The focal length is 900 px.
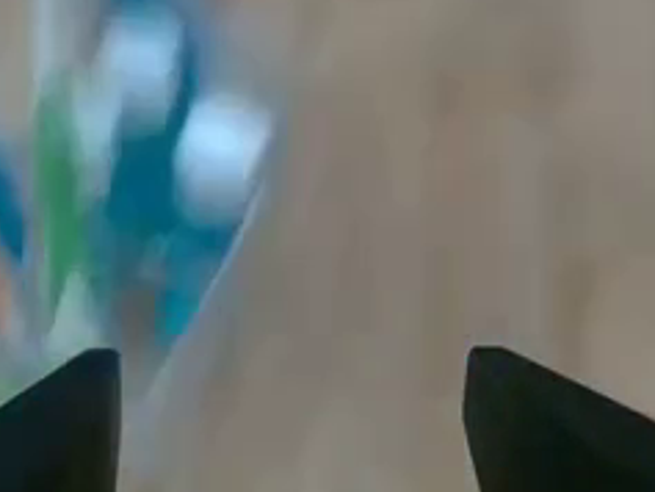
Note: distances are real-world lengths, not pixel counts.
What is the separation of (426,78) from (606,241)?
99 mm

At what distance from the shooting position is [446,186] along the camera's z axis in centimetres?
35.6

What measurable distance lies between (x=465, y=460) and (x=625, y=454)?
0.730 ft

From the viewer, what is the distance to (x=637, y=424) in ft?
0.285

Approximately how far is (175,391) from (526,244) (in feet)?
0.472

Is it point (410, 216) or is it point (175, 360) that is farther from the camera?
point (410, 216)

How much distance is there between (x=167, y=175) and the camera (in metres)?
0.232

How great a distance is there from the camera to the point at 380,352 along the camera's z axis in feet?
1.021

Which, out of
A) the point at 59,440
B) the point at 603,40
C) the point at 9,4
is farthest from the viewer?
the point at 603,40

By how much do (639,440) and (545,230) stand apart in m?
0.277

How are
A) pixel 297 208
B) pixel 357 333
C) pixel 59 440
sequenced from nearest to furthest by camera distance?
pixel 59 440
pixel 357 333
pixel 297 208

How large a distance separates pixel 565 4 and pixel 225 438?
0.265 m

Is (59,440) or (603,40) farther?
(603,40)

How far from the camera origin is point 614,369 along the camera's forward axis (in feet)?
1.065

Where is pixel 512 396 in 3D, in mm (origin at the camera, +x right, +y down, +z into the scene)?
(18, 15, 95)

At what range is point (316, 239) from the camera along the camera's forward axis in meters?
0.332

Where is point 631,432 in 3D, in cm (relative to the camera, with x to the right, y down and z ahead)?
(2.7, 1.7, 8.4)

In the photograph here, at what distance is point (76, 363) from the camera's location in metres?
0.098

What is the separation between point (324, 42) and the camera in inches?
15.26

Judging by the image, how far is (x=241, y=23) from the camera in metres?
0.386

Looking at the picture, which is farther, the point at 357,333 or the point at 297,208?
the point at 297,208

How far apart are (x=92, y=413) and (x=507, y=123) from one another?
31.6 centimetres

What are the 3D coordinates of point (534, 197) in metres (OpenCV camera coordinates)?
(0.079, -0.019, 0.361)
